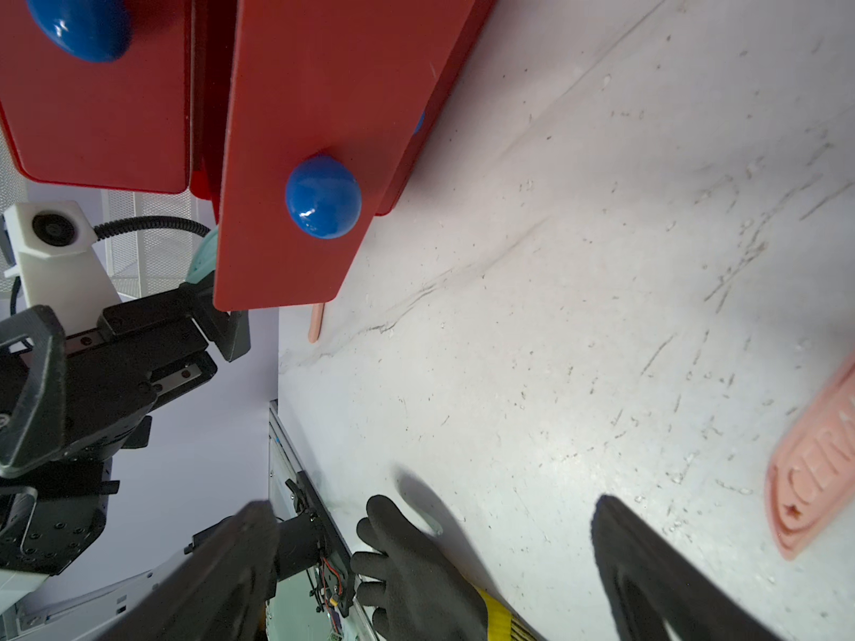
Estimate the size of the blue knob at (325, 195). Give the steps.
Actual size: about 3.1 cm
Opposite edges: (297, 224), (350, 171)
Size in pixels = sqrt((350 - 297)^2 + (224 - 171)^2) = 75 px
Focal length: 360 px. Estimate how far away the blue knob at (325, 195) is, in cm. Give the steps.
Distance from the camera = focal length * actual size / size in pixels = 360 * 3.1 / 75 = 14.9 cm
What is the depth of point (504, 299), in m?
0.220
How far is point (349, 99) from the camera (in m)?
0.138
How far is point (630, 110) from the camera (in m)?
0.157
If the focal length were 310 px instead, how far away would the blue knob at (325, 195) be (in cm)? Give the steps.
Distance from the camera = focal length * actual size / size in pixels = 310 * 3.1 / 75 = 12.8 cm
